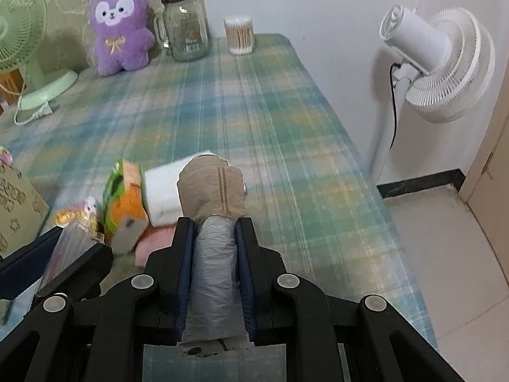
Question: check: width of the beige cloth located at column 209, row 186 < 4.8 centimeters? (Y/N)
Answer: Y

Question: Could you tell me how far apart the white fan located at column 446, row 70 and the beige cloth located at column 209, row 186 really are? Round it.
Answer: 60 centimeters

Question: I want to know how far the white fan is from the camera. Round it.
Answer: 43 centimeters

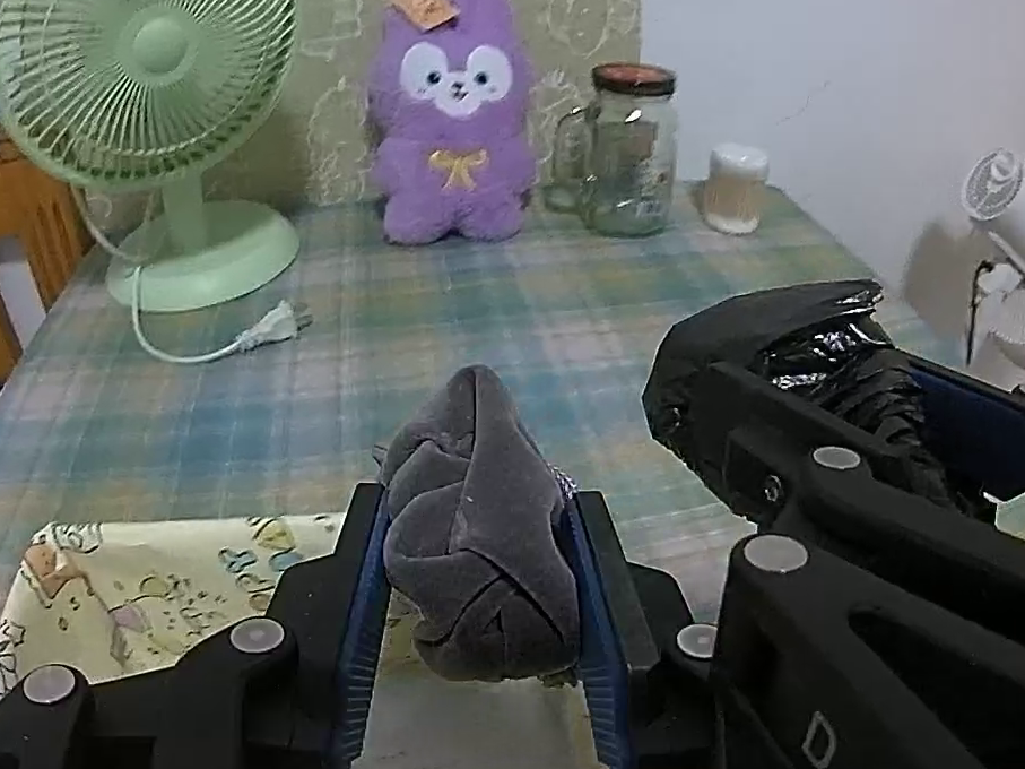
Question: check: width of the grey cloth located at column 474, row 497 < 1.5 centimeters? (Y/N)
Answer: N

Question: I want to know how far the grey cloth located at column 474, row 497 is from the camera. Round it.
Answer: 10 centimeters

